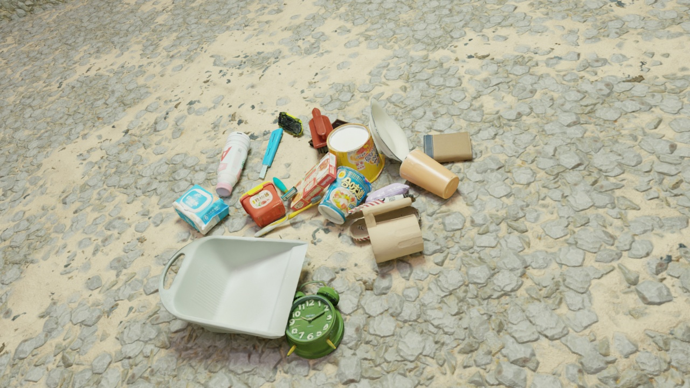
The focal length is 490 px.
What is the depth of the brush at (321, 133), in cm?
131.9
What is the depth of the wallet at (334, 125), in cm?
135.7
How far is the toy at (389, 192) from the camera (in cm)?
113.7
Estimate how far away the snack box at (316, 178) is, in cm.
118.0
